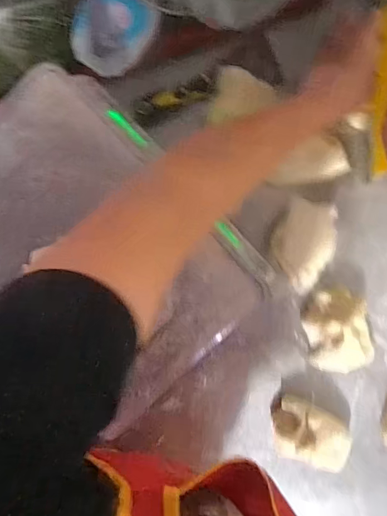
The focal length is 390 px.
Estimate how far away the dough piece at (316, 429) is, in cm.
48.9
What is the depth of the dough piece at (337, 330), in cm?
48.8
